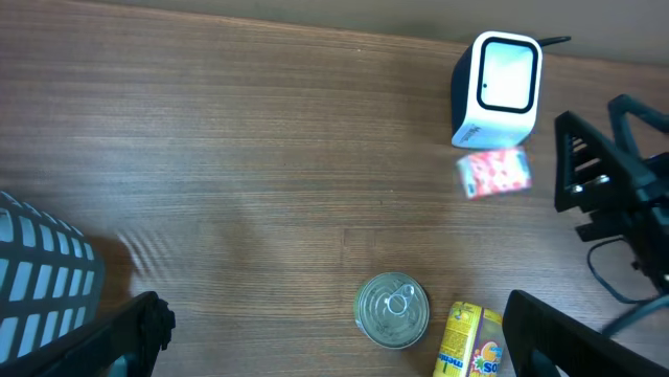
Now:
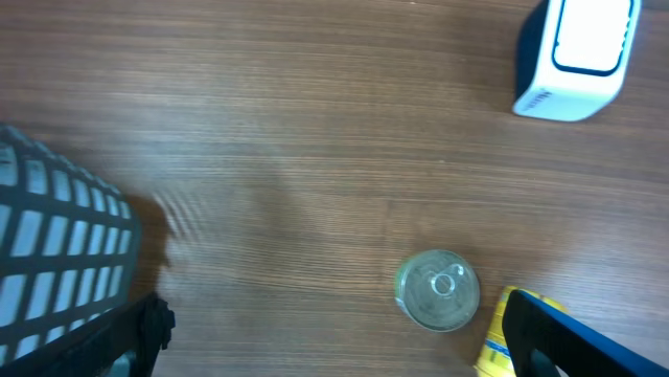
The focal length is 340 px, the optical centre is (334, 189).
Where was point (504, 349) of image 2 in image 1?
[454, 359]
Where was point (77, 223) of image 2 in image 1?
[43, 267]
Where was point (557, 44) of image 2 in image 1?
[482, 86]
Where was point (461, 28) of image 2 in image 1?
[403, 72]
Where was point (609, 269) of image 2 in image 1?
[543, 280]
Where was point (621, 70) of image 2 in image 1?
[534, 108]
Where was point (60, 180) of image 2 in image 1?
[25, 227]
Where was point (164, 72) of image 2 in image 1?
[128, 116]
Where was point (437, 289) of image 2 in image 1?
[392, 309]
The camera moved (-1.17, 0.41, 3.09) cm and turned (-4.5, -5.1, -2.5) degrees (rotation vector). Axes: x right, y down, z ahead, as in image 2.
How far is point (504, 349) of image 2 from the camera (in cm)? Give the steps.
Match in image 1: (454, 359)
Lens distortion: small
Without the rotation = (454, 359) rotated by (4.5, 5.1, 2.5) degrees = (477, 338)
Shift in x = 477 - 504 = -27 px
Pixels from centre = 477 - 334 = 143 px
Depth = (focal length * move right - pixels from centre * move ahead) / shift = (340 * (-1.17) - 143 * 3.09) / (-27) = (-397.8 - 441.87) / (-27) = -839.67 / (-27) = 31.1 cm
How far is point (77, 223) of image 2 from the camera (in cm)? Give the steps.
Match in image 1: (43, 267)
Lens distortion: small
Without the rotation = (43, 267) rotated by (4.5, 5.1, 2.5) degrees = (93, 224)
Shift in x = 93 - 77 = 16 px
Pixels from centre = 93 - 334 = -241 px
Depth = (focal length * move right - pixels from centre * move ahead) / shift = (340 * (-1.17) - (-241) * 3.09) / 16 = (-397.8 - (-744.69)) / 16 = 346.89 / 16 = 21.7 cm
